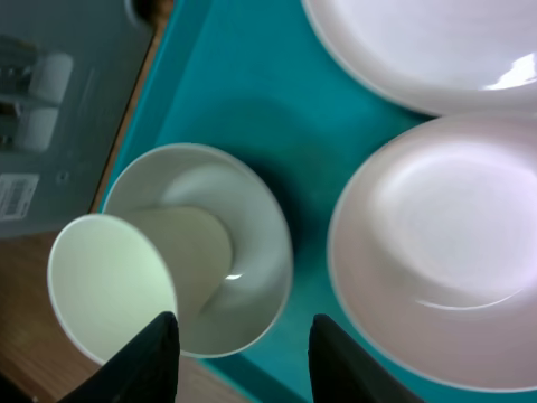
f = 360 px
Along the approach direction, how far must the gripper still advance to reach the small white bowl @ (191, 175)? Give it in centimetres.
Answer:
14.7 centimetres ahead.
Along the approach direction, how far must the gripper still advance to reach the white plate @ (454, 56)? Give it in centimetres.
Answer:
12.3 centimetres ahead.
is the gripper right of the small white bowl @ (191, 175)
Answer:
yes
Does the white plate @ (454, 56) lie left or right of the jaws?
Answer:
Right, that's it.
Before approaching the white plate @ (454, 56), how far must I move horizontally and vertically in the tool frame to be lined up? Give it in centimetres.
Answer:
The gripper should go 10.6 centimetres right and 6.2 centimetres up.
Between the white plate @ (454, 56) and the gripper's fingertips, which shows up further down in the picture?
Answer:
The gripper's fingertips are further down in the picture.
